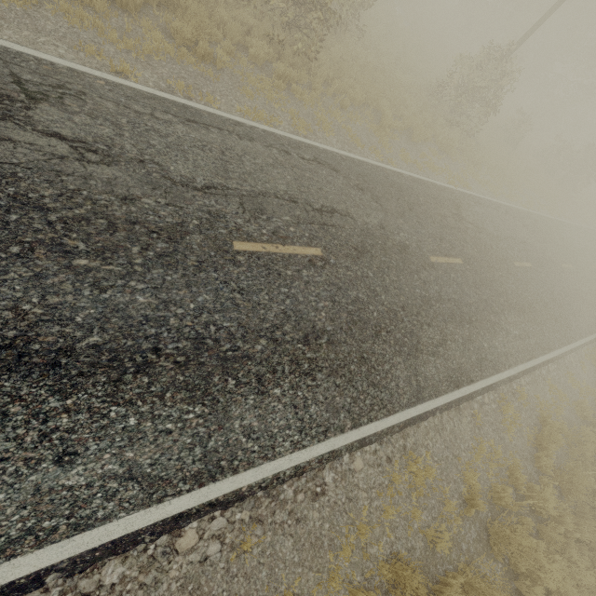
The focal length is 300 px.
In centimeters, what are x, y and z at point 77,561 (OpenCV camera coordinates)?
(-223, 267, 302)

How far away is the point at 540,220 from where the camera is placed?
17.1 meters

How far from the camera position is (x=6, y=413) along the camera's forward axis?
3094 mm

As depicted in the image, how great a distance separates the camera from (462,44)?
28.5 m

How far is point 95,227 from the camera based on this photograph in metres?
4.25

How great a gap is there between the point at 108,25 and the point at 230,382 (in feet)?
25.7

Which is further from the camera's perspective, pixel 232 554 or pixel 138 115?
pixel 138 115

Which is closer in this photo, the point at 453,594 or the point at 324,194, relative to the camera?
the point at 453,594

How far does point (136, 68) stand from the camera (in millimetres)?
6273

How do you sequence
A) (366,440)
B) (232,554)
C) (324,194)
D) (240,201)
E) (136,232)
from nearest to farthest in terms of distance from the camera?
1. (232,554)
2. (136,232)
3. (366,440)
4. (240,201)
5. (324,194)

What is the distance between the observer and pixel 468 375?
7566mm

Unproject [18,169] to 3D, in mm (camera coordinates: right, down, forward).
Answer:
(-3804, -1741, 4051)

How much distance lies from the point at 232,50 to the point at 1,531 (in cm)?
1043

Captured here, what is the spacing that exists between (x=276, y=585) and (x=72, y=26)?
10.2 meters

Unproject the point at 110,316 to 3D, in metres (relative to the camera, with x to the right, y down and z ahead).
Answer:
(-2.46, 0.24, 3.91)

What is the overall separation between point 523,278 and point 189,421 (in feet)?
43.7

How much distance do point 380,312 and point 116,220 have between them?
528 centimetres

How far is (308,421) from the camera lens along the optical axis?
4828 mm

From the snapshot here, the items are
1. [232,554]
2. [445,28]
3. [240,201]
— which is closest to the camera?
[232,554]

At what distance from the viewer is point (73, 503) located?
3113 mm

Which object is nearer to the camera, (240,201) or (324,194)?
(240,201)

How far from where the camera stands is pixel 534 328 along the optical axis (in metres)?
10.6

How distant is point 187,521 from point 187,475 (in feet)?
1.67
